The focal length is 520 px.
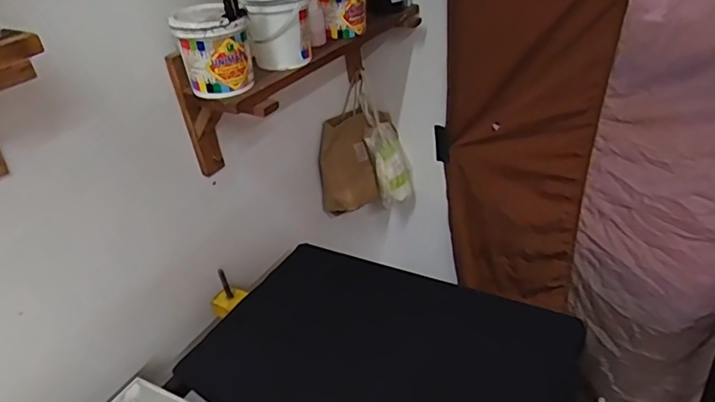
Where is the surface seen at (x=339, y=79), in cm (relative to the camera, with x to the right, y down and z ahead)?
(-4.8, -32.4, 137.7)

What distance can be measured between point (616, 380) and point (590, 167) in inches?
21.61

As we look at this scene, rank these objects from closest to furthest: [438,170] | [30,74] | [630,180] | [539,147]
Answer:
1. [30,74]
2. [630,180]
3. [539,147]
4. [438,170]

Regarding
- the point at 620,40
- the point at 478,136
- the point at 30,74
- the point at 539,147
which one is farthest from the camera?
the point at 478,136

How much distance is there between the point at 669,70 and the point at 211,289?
1.01 metres

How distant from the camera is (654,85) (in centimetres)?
95.7

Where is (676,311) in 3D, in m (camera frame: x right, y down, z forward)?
(0.655, 0.226, 1.060)

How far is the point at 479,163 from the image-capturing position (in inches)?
52.54

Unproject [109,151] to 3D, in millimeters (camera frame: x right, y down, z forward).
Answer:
(-457, -92, 950)

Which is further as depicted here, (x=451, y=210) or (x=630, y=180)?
(x=451, y=210)

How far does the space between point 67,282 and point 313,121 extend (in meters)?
0.66

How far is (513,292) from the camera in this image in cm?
137.9

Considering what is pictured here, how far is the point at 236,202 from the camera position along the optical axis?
117.5 cm

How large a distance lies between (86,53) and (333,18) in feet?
1.51

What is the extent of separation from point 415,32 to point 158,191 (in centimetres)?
70.1

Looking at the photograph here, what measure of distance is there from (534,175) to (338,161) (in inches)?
20.12

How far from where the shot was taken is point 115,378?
41.92 inches

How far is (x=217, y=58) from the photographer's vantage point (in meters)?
0.83

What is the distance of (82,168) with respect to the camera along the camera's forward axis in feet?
3.08

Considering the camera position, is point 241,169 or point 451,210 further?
point 451,210

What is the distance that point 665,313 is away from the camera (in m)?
1.08

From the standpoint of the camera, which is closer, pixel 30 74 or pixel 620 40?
pixel 30 74

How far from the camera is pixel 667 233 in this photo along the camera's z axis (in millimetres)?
997
